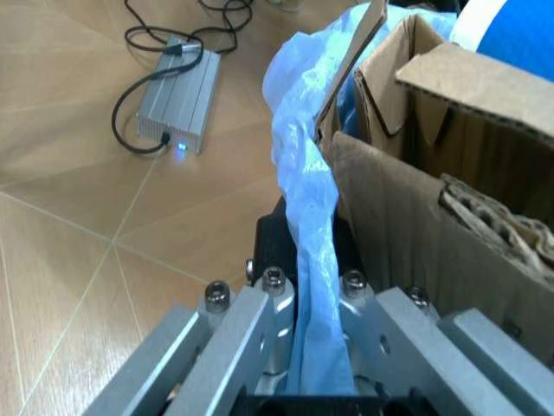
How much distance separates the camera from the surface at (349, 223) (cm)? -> 12.7 centimeters
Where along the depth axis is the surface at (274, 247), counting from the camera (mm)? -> 108 millimeters
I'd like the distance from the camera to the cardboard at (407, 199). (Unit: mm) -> 106 millimeters
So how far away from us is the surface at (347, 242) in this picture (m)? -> 0.115 meters
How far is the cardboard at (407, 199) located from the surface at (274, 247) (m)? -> 0.052 meters
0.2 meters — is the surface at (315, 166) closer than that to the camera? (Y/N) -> Y
